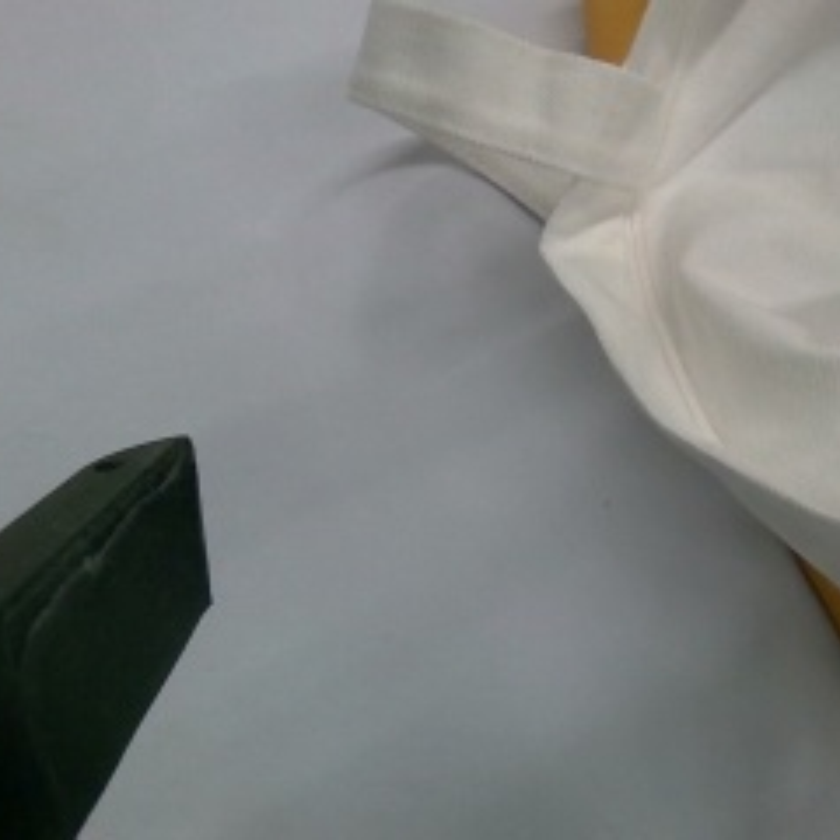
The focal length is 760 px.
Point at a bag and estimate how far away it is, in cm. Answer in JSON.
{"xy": [708, 166], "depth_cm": 19.0}
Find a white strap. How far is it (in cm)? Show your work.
Pixel: (540, 113)
Edges: (353, 68), (653, 163)
Apparent size = √((653 - 353)² + (163 - 68)²) = 315 px
Physical size ≈ 7.5 cm
Distance from the camera = focal length × physical size / apparent size = 760 × 7.5 / 315 = 18.1 cm
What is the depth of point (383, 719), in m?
0.18
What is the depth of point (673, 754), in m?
0.18
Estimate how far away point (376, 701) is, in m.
0.18
